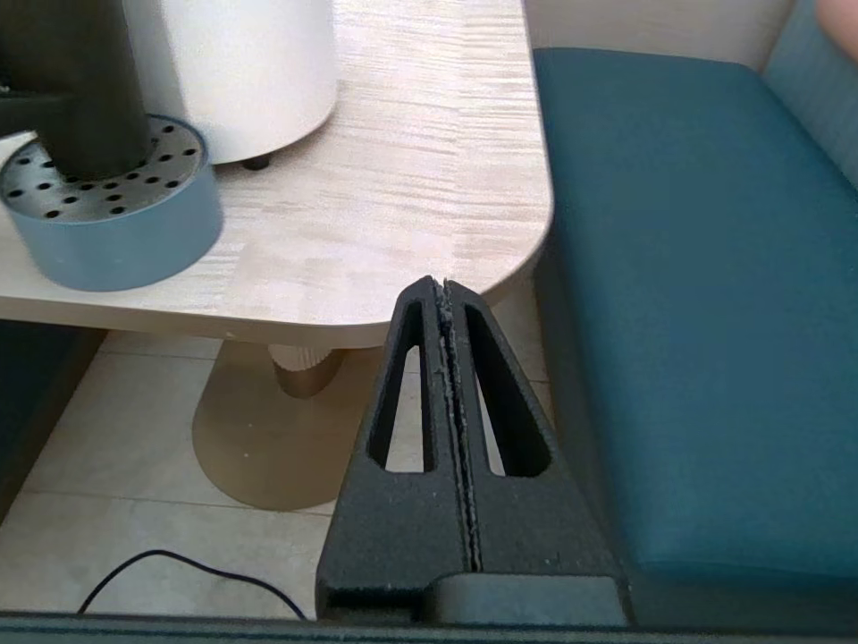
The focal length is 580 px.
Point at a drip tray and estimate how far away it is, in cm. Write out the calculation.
Location: (115, 224)
Edge pixels: (16, 229), (217, 185)
Size in the image = √((217 - 16)² + (229 - 185)²) = 206 px
Actual size ≈ 11.3 cm
Depth = focal length × actual size / size in the image = 580 × 11.3 / 206 = 31.8 cm
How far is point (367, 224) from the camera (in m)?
0.384
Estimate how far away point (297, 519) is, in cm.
98.9
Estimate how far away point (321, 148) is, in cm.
44.8
